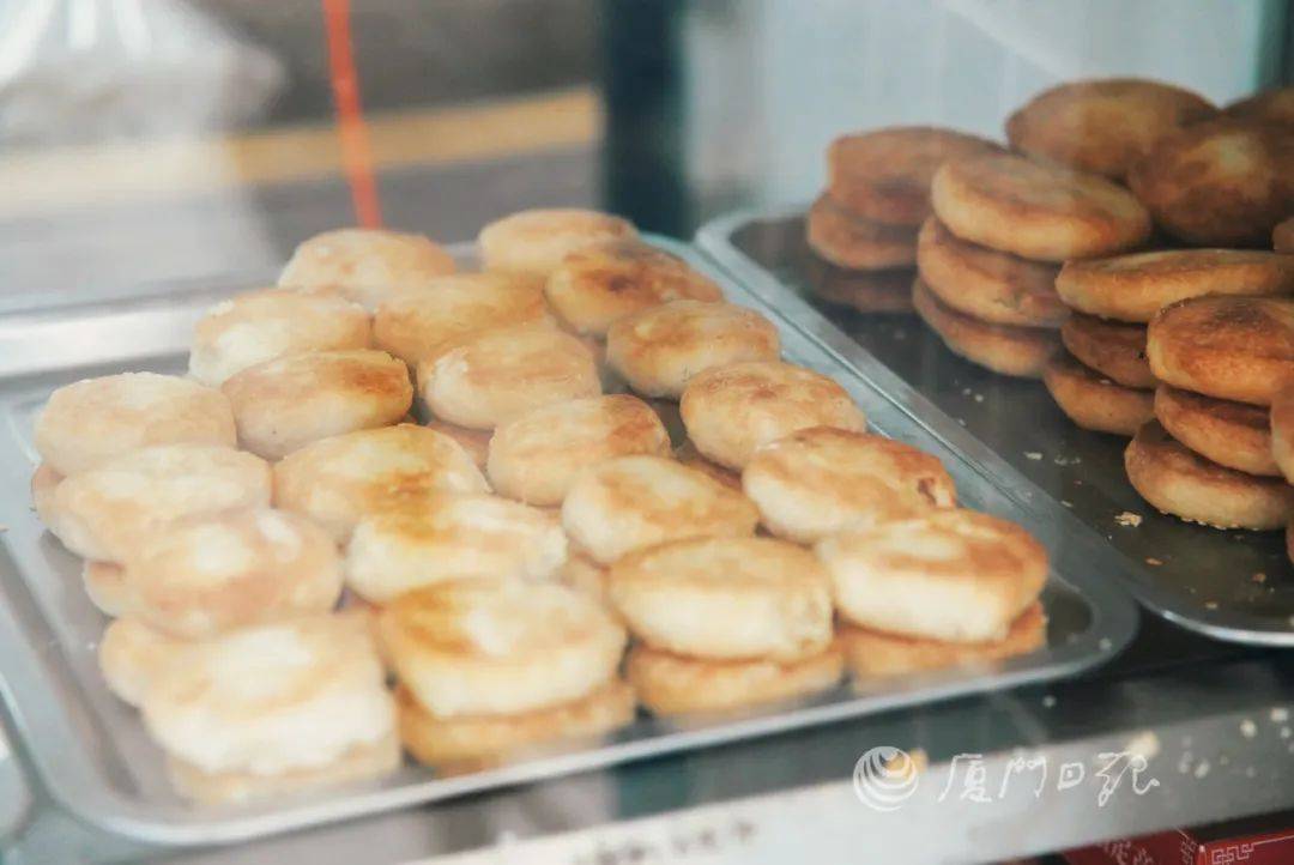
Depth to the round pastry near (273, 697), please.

approximately 75.0 centimetres

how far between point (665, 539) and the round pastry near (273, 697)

approximately 15.5 centimetres

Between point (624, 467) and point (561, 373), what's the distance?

approximately 8.5 centimetres

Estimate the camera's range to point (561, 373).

approximately 95.4 centimetres

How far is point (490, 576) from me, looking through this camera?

approximately 81.2 centimetres

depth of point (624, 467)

approximately 88.0 centimetres

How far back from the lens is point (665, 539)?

approximately 84.3 centimetres

